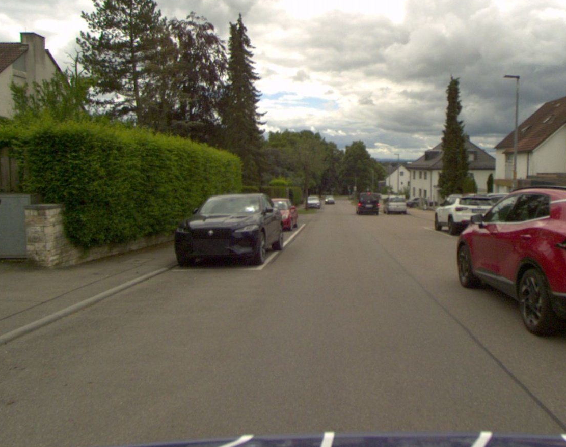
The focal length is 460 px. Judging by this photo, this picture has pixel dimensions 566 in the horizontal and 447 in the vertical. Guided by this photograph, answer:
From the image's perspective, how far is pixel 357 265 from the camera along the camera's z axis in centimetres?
1070

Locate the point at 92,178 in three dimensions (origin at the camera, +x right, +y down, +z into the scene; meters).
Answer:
(-3.92, -0.97, 10.19)

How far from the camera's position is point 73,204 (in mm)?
9834

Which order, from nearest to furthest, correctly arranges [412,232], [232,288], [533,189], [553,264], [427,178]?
1. [553,264]
2. [232,288]
3. [412,232]
4. [533,189]
5. [427,178]

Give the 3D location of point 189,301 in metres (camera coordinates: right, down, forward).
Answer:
(-1.47, 1.25, 7.82)

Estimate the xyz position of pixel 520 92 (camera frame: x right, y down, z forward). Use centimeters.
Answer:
(901, -493, 1642)

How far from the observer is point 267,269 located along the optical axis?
10787 mm

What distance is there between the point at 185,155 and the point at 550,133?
30722 millimetres

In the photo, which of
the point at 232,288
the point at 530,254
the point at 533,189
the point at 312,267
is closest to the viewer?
the point at 530,254

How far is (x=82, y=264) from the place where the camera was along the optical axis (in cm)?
1068

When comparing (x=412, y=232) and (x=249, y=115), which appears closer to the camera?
(x=412, y=232)

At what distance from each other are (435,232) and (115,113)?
3124 cm

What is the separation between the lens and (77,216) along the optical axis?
997 cm

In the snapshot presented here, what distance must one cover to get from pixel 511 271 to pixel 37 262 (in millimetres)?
8446

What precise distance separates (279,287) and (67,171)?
16.0 feet

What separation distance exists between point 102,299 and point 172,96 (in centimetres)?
3566

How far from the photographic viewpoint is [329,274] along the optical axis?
9637mm

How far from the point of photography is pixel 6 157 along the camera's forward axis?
10363 millimetres

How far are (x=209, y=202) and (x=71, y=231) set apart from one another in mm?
8483

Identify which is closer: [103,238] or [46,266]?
[46,266]

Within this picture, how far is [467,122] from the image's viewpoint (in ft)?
139

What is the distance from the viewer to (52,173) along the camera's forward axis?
9.78 metres

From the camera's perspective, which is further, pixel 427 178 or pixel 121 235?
pixel 427 178
